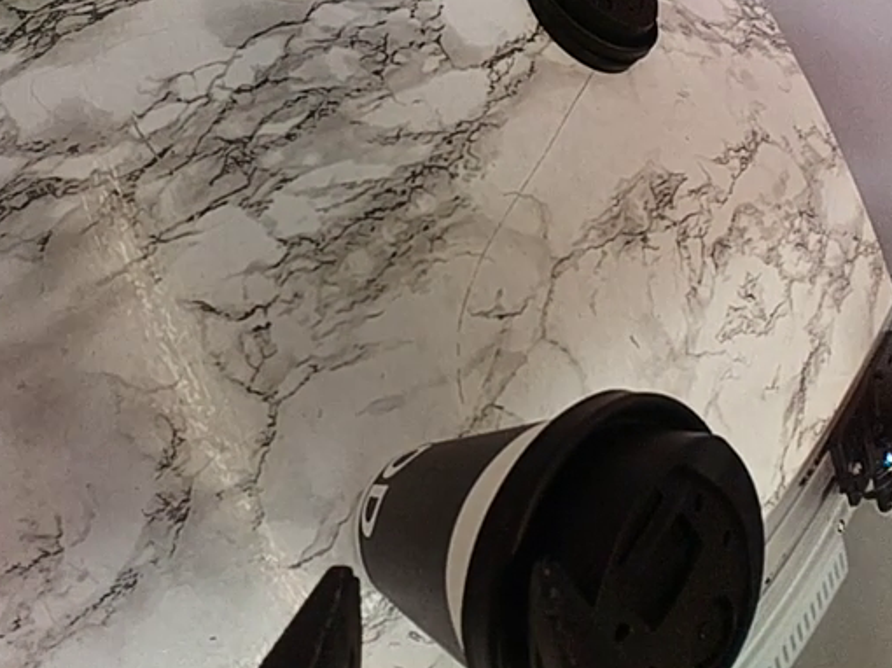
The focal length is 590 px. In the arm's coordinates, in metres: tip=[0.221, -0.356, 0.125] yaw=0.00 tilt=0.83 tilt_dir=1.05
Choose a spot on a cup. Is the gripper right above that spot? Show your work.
Cup: pixel (567, 553)
Spot straight below the gripper: (288, 512)
Offset right in the picture ≈ 0.021 m
Offset up in the picture ≈ 0.005 m (measured in the arm's xy plane; from this camera angle, the point appears below the landing spot)
Picture right, in the arm's axes = (cos(yaw), sin(yaw)) = (cos(0.00), sin(0.00)) = (1.000, 0.000)
Picture up, in the arm's axes = (-sin(yaw), cos(yaw)) = (0.000, 1.000)
Move = offset right * picture right + offset up * picture up = 0.021 * (1.000, 0.000) + 0.005 * (0.000, 1.000) = (0.021, 0.005) m
New position = tip + move = (0.221, -0.356) + (0.021, 0.005) = (0.242, -0.351) m
Length of the move = sqrt(0.021^2 + 0.005^2) = 0.022 m
Lined up (within 0.02 m)? 0.022 >= 0.02, so no
